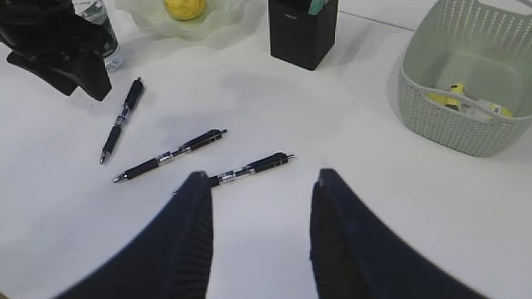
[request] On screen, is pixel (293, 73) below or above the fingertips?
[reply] above
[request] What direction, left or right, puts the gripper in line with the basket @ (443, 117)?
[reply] right
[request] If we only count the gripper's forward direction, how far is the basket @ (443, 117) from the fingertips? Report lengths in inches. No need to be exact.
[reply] 13 inches
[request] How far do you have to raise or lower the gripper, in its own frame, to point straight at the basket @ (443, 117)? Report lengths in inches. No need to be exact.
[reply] 6 inches down
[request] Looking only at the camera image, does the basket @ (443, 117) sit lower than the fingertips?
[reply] no
